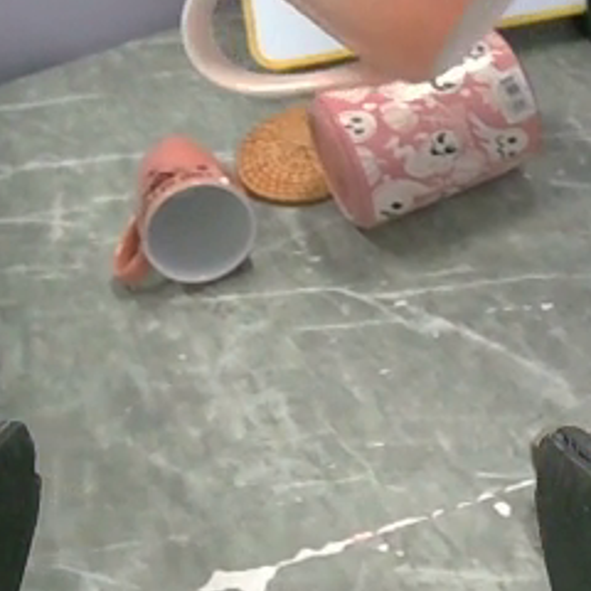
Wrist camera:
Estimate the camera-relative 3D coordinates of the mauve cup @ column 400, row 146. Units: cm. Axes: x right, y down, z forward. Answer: (4.3, -9.9, 54.5)
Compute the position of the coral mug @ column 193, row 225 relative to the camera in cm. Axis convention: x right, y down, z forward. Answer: (-7.8, -5.8, 57.9)
